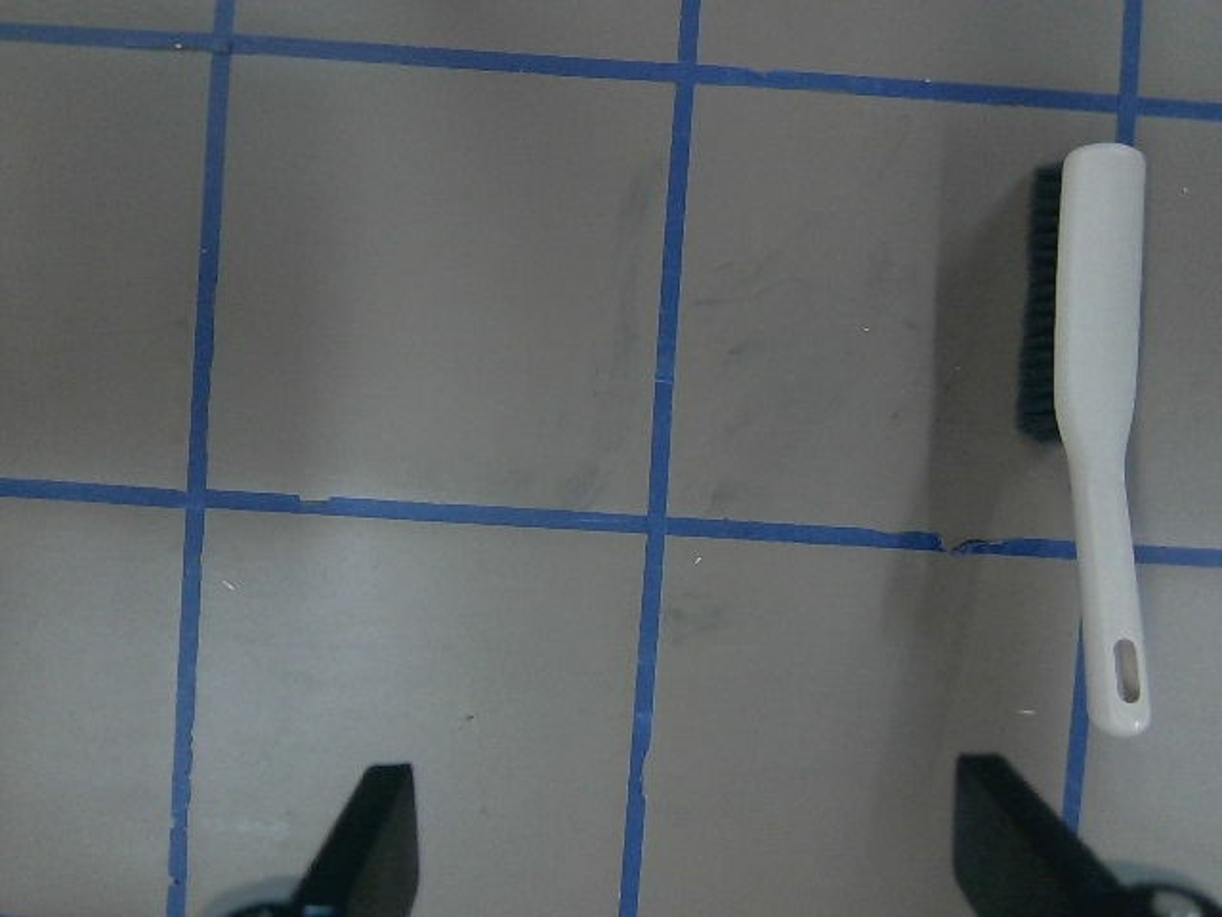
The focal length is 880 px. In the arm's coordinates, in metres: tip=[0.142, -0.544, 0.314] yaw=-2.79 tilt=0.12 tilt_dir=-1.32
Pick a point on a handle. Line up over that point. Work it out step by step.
Handle: pixel (1114, 640)
Where the gripper would land: (634, 579)
Gap right in the picture ≈ 0.214 m
Gap up in the picture ≈ -0.022 m
Picture right, in the arm's axes = (cos(yaw), sin(yaw)) = (cos(-2.79), sin(-2.79)) = (-0.939, -0.344)
Picture up, in the arm's axes = (-sin(yaw), cos(yaw)) = (0.344, -0.939)
Move = gap right * picture right + gap up * picture up = 0.214 * (-0.939, -0.344) + (-0.022) * (0.344, -0.939) = (-0.209, -0.053) m
Target = tip + move = (0.142, -0.544) + (-0.209, -0.053) = (-0.067, -0.597) m
Distance to move = sqrt((-0.209)^2 + (-0.053)^2) = 0.216 m
Lined up to begin with (within 0.02 m)? 0.216 >= 0.02, so no
